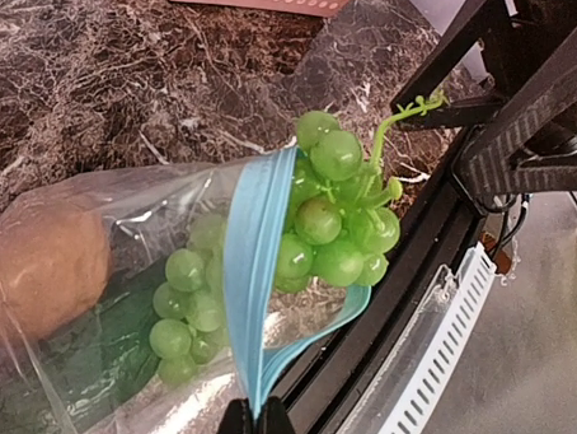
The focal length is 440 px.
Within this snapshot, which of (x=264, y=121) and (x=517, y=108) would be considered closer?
(x=517, y=108)

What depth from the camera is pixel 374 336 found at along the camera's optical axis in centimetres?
31.9

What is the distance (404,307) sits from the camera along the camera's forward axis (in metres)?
0.34

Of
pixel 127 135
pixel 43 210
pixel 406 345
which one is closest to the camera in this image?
pixel 43 210

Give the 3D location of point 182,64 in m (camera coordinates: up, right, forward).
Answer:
(0.116, -0.080, 0.310)

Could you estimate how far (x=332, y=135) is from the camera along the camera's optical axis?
159mm

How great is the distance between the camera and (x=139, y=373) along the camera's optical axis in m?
0.20

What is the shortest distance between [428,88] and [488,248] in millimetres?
323

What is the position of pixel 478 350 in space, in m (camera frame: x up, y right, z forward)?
(-0.128, 0.181, 0.377)

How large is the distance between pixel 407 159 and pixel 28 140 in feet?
1.09

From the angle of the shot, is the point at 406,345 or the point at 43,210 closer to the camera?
the point at 43,210

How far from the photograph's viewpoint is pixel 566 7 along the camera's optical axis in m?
0.13

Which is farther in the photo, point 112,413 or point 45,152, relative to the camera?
point 45,152

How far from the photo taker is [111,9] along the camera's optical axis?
292mm

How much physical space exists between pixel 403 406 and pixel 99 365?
0.23 meters

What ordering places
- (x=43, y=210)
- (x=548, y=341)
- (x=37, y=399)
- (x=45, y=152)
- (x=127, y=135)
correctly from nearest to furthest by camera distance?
(x=37, y=399) < (x=43, y=210) < (x=45, y=152) < (x=127, y=135) < (x=548, y=341)

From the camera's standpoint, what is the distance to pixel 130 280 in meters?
0.21

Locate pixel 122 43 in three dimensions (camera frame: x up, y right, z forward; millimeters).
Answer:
(127, -121, 288)

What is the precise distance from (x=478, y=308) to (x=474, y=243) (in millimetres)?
70

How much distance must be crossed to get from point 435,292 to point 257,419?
0.31m

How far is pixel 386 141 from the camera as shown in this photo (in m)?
0.41

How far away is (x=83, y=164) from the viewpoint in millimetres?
244

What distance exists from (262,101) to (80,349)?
0.23 m
